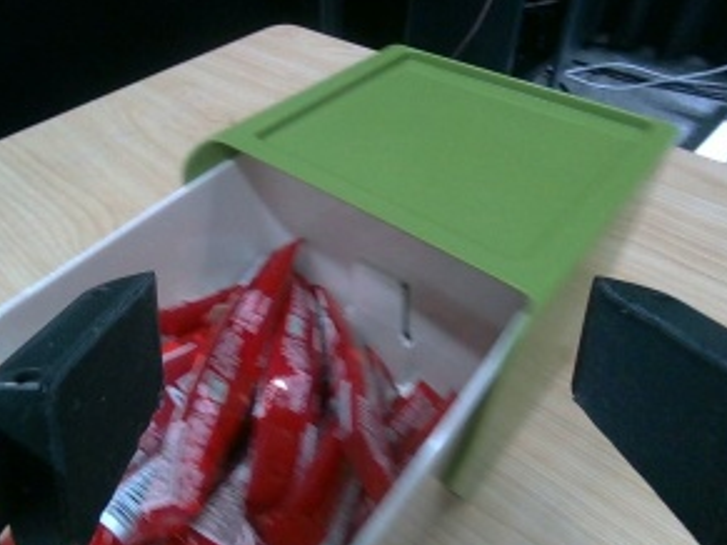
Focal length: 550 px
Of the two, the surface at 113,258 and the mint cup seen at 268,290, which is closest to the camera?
Not in frame.
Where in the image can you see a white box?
198,241
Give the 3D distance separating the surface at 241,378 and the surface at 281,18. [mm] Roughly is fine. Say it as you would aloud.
One thousand four hundred seventy-nine millimetres.
